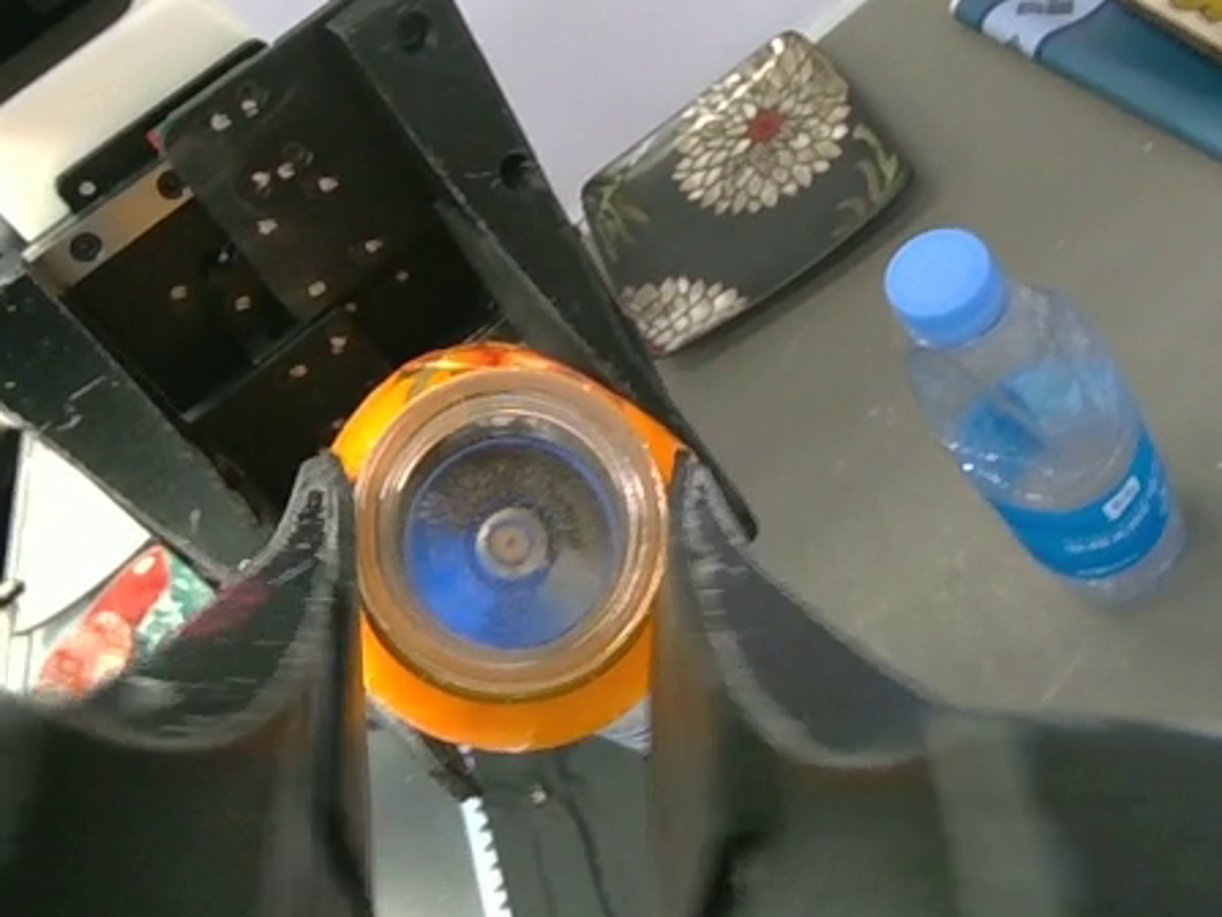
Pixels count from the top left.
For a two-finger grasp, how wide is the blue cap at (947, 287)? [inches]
About 1.2in, judging by the image.

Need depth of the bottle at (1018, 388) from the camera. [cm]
The depth is 34.1cm.

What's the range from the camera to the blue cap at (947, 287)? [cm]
It's about 31.5cm away.

